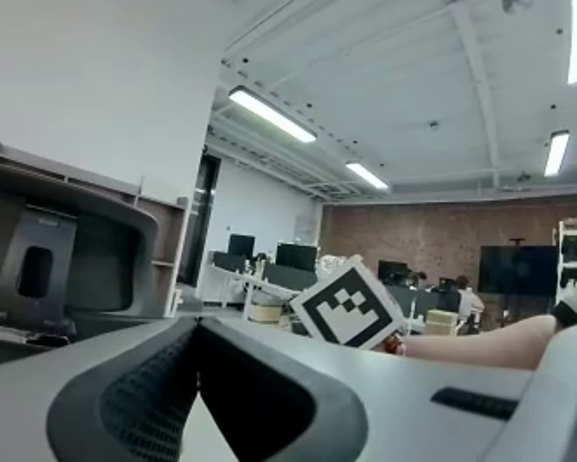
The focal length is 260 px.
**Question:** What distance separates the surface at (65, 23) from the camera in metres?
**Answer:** Approximately 0.68 meters.

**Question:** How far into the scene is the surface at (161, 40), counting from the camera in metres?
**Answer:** Estimated at 1.08 meters.

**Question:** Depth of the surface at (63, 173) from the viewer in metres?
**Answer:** Roughly 0.75 meters from the viewpoint.

